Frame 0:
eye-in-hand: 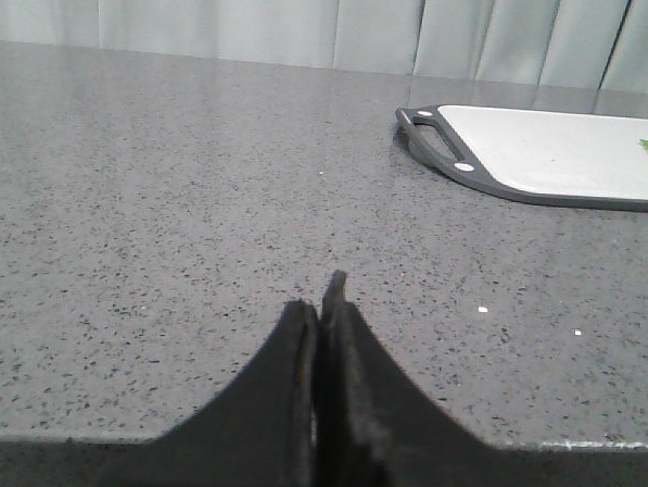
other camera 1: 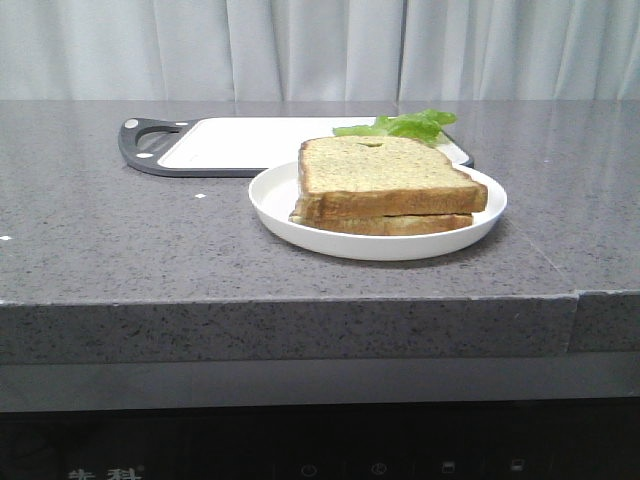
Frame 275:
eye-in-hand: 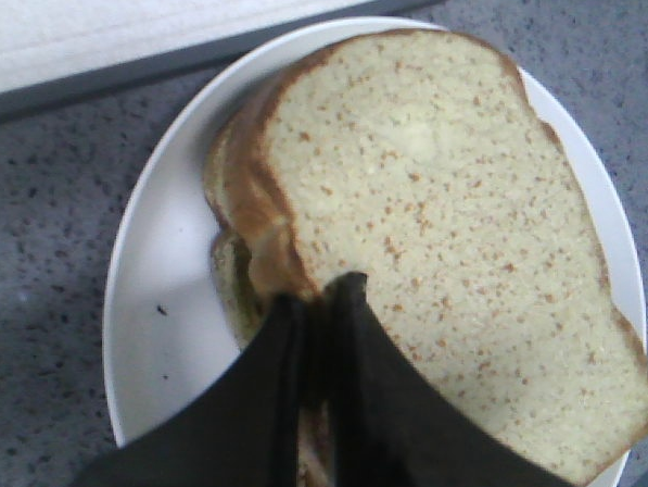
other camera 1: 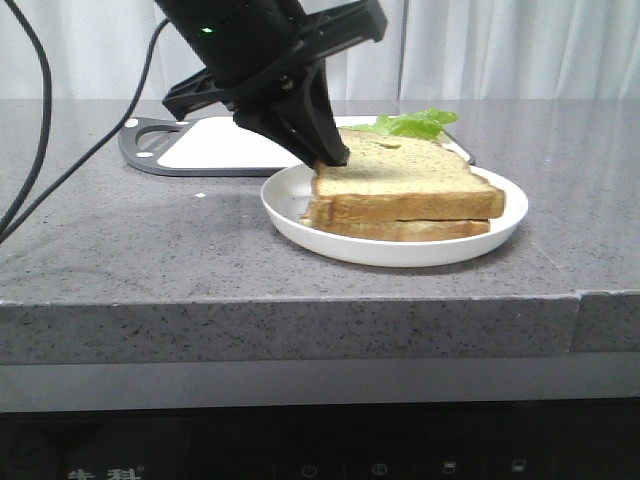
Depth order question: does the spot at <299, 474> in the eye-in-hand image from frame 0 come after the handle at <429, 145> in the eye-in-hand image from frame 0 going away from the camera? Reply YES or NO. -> NO
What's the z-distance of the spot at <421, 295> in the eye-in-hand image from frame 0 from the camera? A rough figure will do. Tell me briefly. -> About 0.27 meters from the camera.
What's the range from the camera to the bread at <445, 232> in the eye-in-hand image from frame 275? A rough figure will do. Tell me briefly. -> Maybe 0.14 meters.
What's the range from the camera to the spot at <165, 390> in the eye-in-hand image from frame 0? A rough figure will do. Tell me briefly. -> I'd say 0.20 meters.
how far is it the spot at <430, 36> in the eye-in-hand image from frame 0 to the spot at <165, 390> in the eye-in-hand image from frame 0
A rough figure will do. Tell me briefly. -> Around 0.66 meters, point to point.
